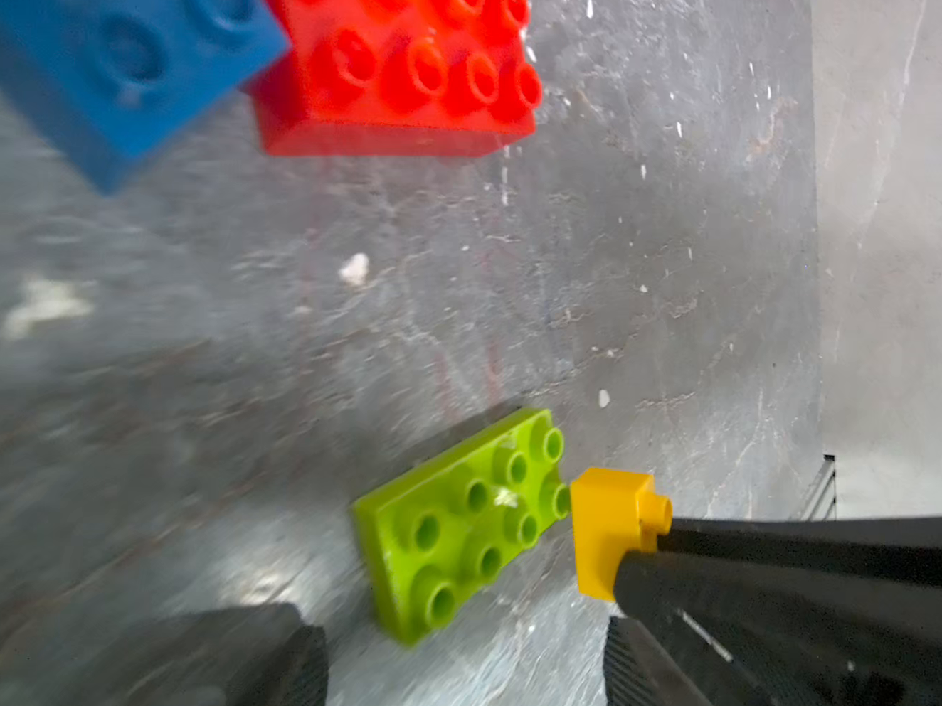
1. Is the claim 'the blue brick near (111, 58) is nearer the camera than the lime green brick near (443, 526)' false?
no
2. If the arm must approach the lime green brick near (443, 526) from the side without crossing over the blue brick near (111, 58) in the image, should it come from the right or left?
right
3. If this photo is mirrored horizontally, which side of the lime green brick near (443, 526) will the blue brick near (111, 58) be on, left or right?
right
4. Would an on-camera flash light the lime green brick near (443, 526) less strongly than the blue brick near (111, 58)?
yes
